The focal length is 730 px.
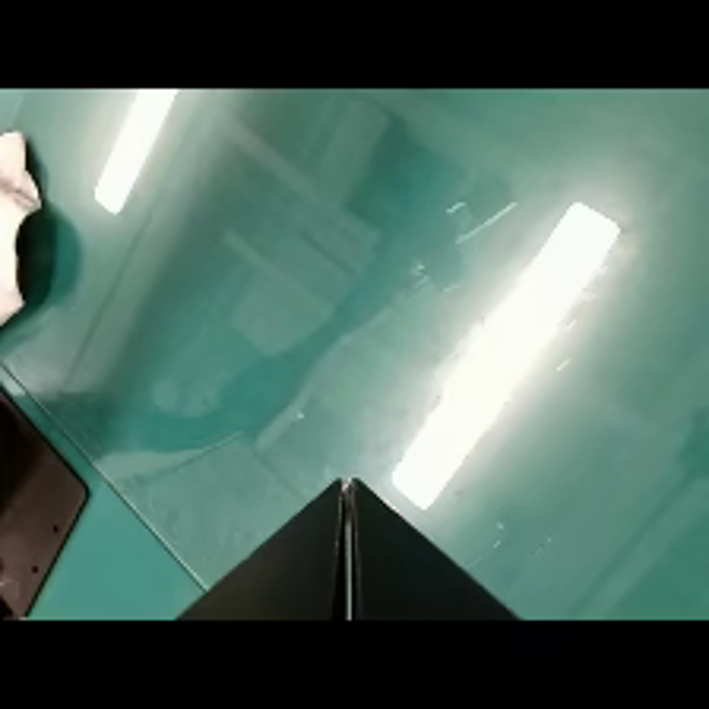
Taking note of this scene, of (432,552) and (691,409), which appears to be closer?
(432,552)

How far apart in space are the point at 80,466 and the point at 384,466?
11.72 inches

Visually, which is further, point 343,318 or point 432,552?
point 343,318

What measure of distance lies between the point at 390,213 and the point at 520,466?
18.2 cm

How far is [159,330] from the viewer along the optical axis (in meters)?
0.59

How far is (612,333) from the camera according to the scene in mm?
406

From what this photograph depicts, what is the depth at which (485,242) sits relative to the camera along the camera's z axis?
0.44 metres

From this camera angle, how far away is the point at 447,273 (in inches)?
17.97

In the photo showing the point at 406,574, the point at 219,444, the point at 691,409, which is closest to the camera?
the point at 406,574

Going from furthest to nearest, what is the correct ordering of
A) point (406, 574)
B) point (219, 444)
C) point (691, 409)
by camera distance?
1. point (219, 444)
2. point (691, 409)
3. point (406, 574)

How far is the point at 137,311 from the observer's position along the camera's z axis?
60.0 cm

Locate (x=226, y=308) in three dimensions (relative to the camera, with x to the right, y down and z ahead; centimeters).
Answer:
(-6.2, -6.5, 55.1)

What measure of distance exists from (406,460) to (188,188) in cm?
27.4

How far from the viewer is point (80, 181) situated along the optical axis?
0.63 meters

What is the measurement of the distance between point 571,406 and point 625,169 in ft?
0.44

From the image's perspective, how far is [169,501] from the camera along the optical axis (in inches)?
23.13

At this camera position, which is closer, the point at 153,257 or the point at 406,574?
the point at 406,574

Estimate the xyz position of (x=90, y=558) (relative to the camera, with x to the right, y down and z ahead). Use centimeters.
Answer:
(-19.2, 14.5, 63.9)

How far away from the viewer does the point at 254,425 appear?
540 millimetres

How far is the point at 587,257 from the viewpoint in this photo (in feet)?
1.35

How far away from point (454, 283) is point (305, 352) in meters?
0.12

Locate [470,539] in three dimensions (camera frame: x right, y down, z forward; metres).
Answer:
(0.101, 0.091, 0.454)
